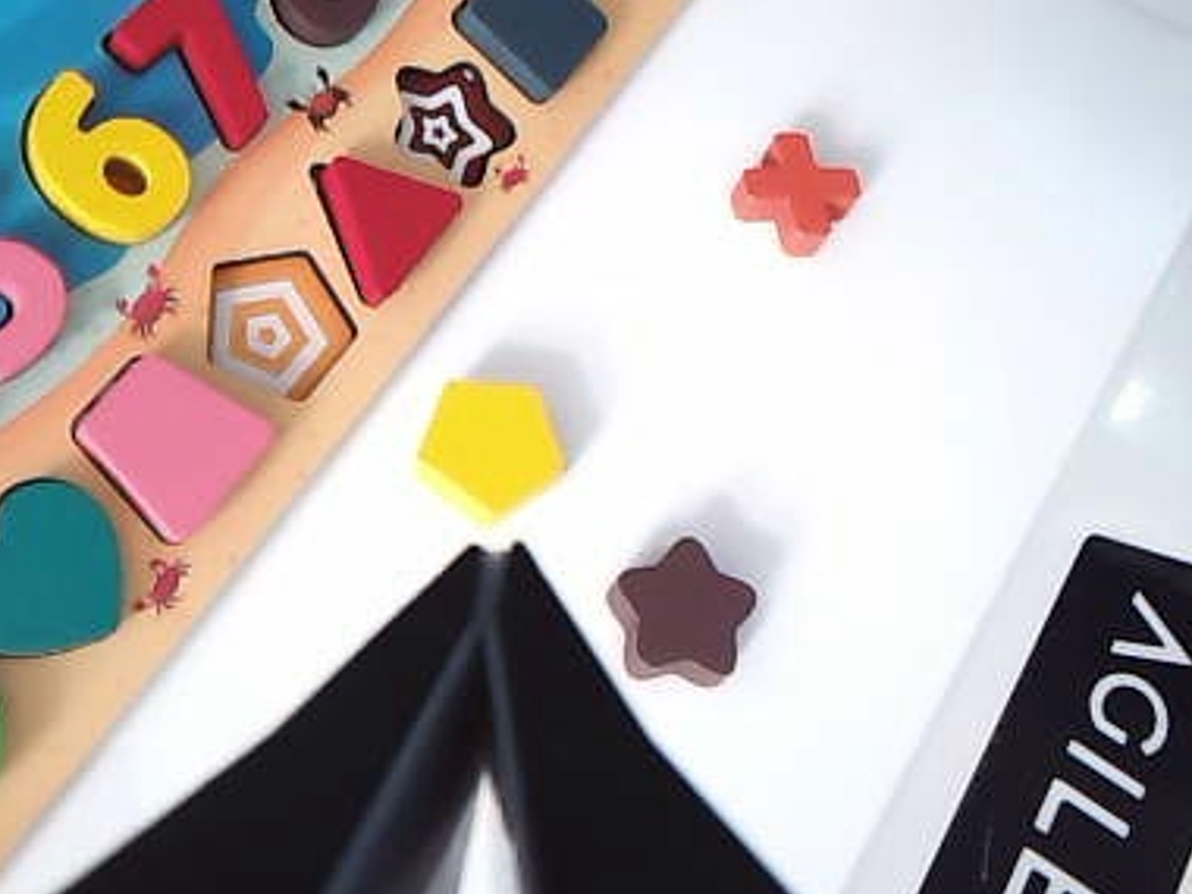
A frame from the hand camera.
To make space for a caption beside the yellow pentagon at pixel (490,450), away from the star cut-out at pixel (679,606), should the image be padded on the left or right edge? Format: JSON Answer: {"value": "left"}
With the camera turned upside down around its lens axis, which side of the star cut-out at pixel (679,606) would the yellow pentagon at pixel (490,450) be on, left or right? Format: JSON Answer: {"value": "right"}
